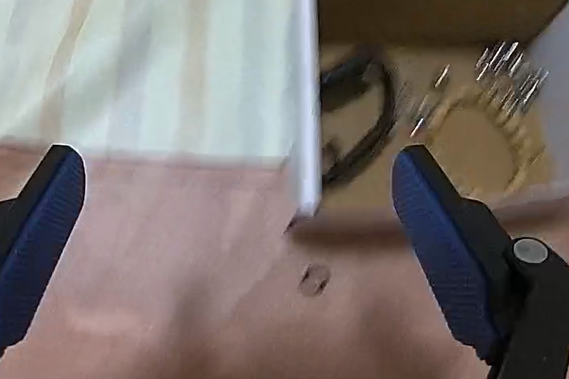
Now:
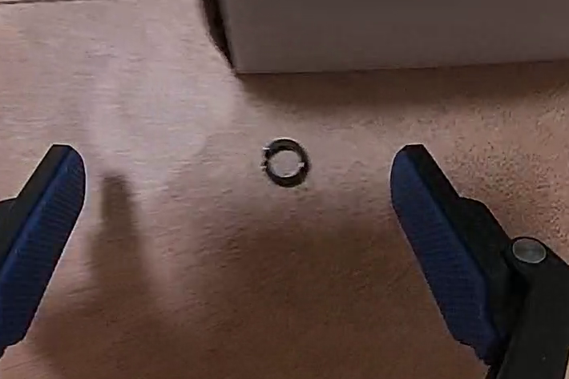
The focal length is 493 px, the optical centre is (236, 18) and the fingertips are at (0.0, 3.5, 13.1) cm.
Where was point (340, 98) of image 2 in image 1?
[347, 247]
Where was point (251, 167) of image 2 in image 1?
[295, 286]
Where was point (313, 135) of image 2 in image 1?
[334, 268]
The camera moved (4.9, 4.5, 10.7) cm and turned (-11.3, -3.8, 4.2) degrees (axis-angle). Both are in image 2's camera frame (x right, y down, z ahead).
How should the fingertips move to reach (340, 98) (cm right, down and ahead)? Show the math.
In image 1: (347, 247)
Lens distortion: too large to triangulate
Depth ≈ 14.4 cm
Right of the camera = (x - centre x) * depth / focal length = (340 - 236) * 14.4 / 493 = 3.0 cm
Down from the camera = (y - centre y) * depth / focal length = (98 - 18) * 14.4 / 493 = 2.3 cm
From the fingertips = (right, down, depth) - fingertips = (3.0, 2.3, 14.4) - (0.0, 3.5, 13.1) = (3.0, -1.2, 1.3) cm
Between the fingers? no
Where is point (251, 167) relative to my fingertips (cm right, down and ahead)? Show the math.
In image 1: (295, 286)
Lens distortion: too large to triangulate
Depth ≈ 13.8 cm
Right of the camera = (x - centre x) * depth / focal length = (251 - 236) * 13.8 / 493 = 0.4 cm
Down from the camera = (y - centre y) * depth / focal length = (167 - 18) * 13.8 / 493 = 4.2 cm
From the fingertips = (right, down, depth) - fingertips = (0.4, 4.2, 13.8) - (0.0, 3.5, 13.1) = (0.4, 0.7, 0.7) cm
Between the fingers? maybe
